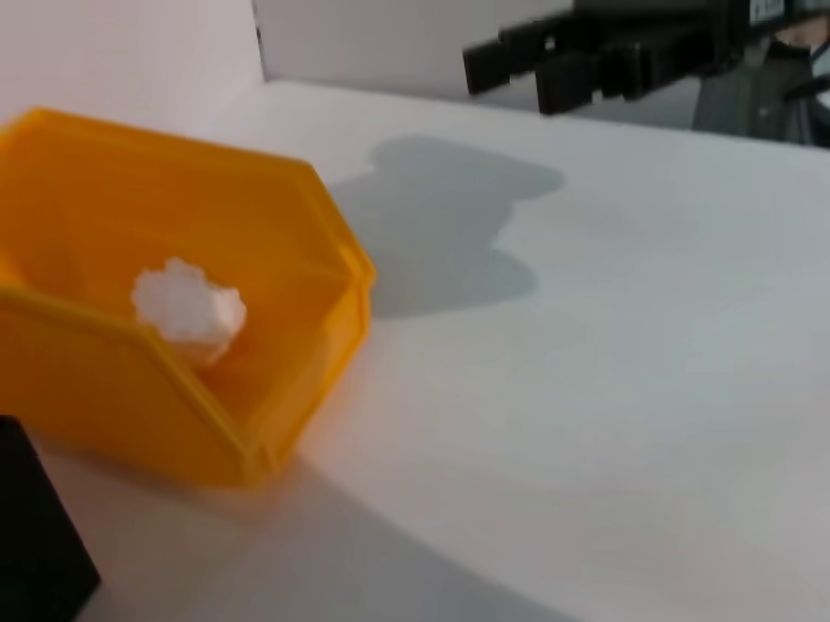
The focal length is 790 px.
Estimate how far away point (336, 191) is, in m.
0.618
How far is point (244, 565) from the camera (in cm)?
37.2
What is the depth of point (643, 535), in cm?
37.7
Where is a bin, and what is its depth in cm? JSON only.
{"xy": [170, 390], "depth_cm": 34.0}
